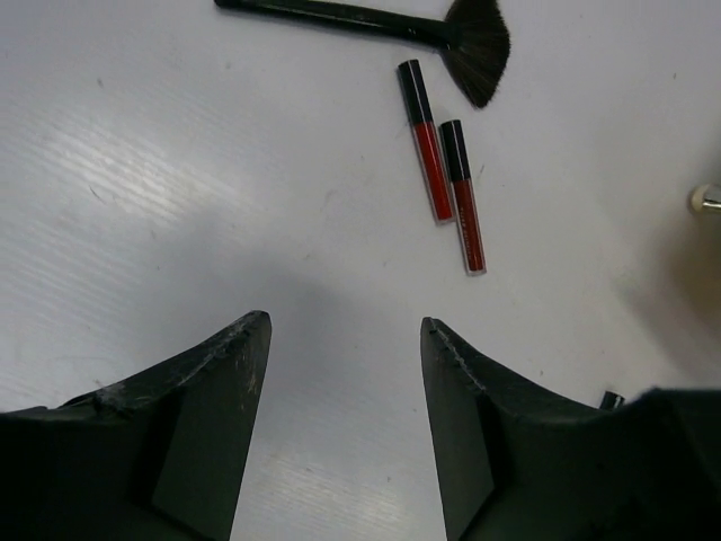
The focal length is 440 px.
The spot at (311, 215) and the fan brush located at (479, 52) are 15.7 centimetres apart.
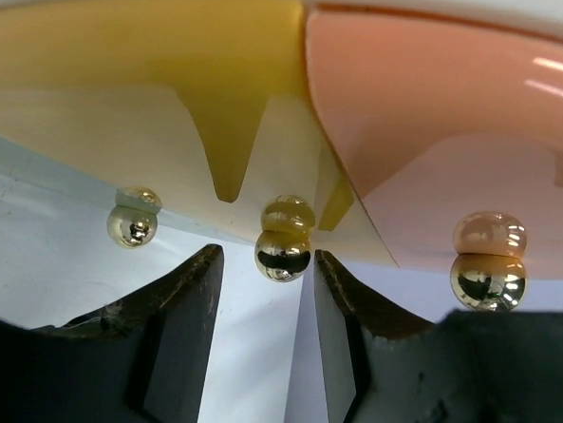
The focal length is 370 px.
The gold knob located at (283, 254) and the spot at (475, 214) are 6.7 centimetres apart.
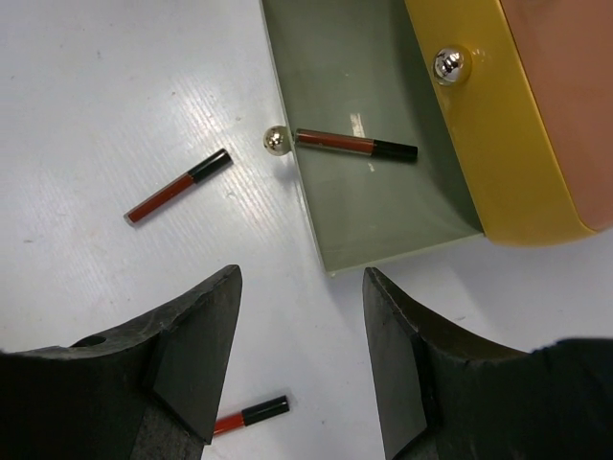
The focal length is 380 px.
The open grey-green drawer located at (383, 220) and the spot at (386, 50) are 14.6 centimetres apart.
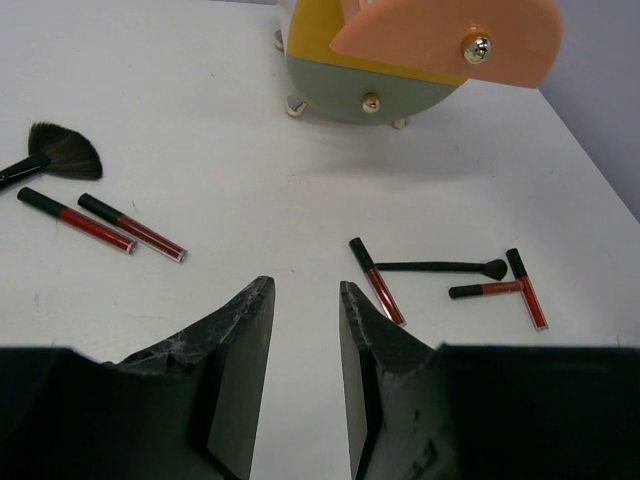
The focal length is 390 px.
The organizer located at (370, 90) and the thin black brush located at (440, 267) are 21.7 centimetres apart.
